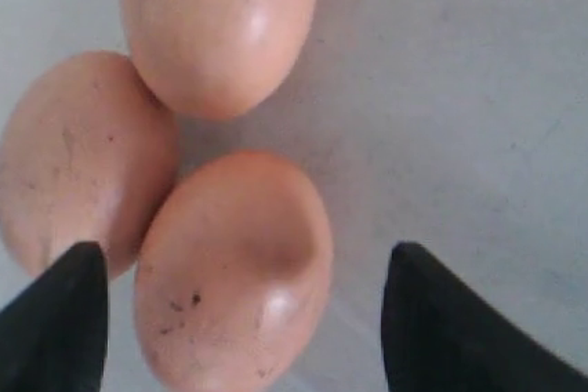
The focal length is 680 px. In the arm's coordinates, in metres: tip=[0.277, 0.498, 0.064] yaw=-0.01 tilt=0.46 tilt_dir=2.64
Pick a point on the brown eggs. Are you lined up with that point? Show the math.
Brown eggs: at (232, 275)
Where the gripper would land: (271, 267)
Gap right in the picture ≈ -0.007 m
Gap up in the picture ≈ -0.002 m
Picture right, in the arm's axes = (cos(yaw), sin(yaw)) = (cos(-0.01), sin(-0.01)) = (1.000, -0.010)
Picture up, in the arm's axes = (-sin(yaw), cos(yaw)) = (0.010, 1.000)
Move = gap right · picture right + gap up · picture up = -0.007 · (1.000, -0.010) + (-0.002) · (0.010, 1.000) = (-0.007, -0.002) m
Target = tip + move = (0.277, 0.498) + (-0.007, -0.002) = (0.270, 0.496) m
Length of the move = √((-0.007)² + (-0.002)²) = 0.007 m
Lined up (within 0.02 m)? 0.007 < 0.02, so yes
